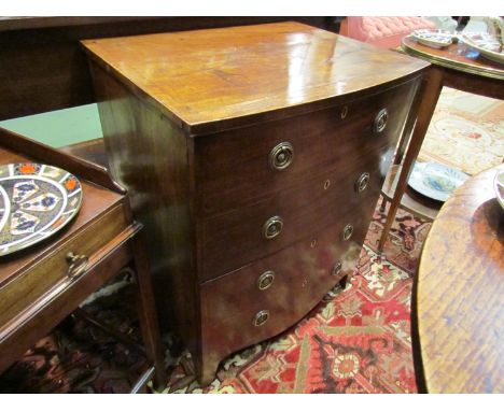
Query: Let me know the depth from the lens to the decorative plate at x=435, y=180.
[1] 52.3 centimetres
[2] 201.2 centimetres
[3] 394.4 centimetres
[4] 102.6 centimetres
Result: [2]
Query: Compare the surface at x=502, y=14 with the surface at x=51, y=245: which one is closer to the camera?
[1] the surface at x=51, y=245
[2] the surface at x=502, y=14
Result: [1]
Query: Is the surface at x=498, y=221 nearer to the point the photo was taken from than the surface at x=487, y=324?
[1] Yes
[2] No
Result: [2]
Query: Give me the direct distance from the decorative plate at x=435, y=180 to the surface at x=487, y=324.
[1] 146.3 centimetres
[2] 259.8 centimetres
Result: [1]
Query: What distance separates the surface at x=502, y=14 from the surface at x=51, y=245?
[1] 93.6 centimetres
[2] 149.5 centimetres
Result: [2]
